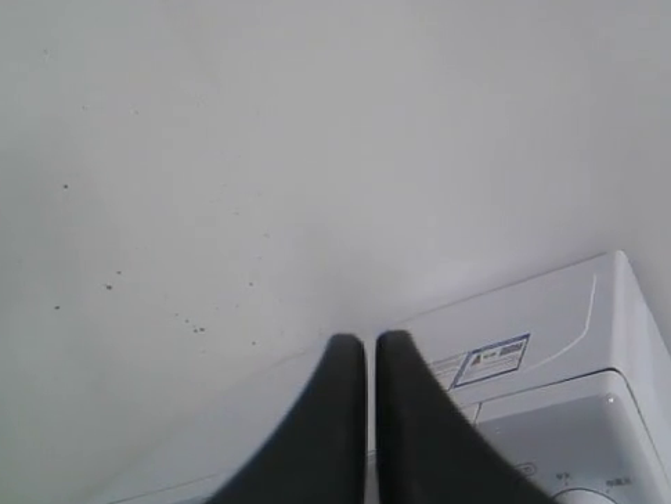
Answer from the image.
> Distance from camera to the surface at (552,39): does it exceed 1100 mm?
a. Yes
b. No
b. No
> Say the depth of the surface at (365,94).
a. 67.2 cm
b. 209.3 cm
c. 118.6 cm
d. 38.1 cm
a. 67.2 cm
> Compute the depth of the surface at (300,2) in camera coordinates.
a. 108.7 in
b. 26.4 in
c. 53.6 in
b. 26.4 in
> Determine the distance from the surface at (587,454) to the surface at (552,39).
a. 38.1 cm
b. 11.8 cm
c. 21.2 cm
a. 38.1 cm
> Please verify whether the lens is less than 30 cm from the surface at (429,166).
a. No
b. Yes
a. No
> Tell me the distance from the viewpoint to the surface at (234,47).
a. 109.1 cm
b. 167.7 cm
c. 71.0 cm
c. 71.0 cm
